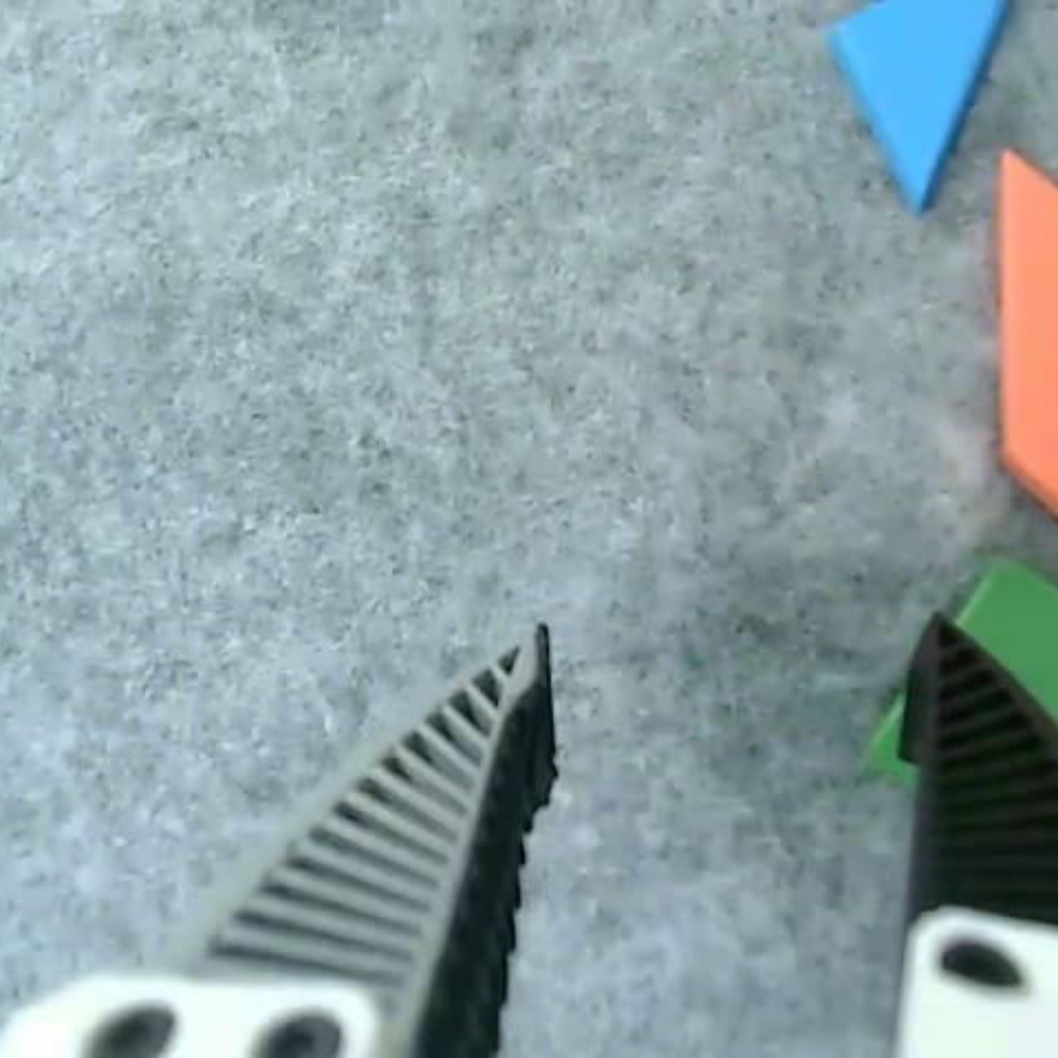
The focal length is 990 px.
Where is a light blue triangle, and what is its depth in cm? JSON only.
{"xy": [913, 56], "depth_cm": 15.9}
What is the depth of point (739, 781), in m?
0.155
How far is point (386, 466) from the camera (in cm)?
17.6
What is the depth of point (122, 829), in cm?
17.5
